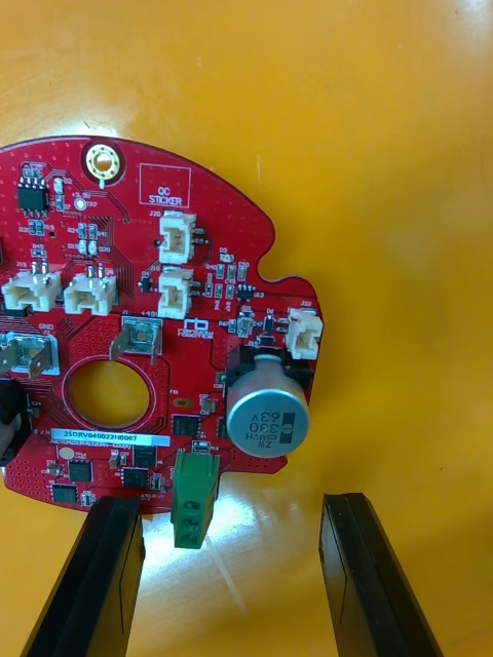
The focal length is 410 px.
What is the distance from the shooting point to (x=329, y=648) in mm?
124

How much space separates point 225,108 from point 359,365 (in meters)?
0.067

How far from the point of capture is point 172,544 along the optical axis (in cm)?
11.2

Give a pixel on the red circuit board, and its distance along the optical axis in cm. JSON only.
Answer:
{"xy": [123, 246], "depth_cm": 7.9}

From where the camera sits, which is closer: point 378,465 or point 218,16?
point 218,16

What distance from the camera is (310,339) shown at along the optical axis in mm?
79

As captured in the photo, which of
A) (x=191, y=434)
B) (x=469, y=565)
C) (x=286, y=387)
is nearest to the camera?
(x=286, y=387)

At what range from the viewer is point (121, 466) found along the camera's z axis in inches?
3.93

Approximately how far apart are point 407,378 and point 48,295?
0.280 feet

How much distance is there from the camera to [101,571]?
0.254ft

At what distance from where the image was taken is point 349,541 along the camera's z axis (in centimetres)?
8.6

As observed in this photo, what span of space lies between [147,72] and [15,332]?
0.201ft

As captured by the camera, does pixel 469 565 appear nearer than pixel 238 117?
No

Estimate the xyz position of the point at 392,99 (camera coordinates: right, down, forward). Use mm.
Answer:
(34, -48, 86)

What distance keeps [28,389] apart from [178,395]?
34 mm

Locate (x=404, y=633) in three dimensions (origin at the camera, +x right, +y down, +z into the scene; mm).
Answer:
(28, 52, 66)

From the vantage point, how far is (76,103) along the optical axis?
8.4 cm

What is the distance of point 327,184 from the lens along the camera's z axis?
9.0 cm
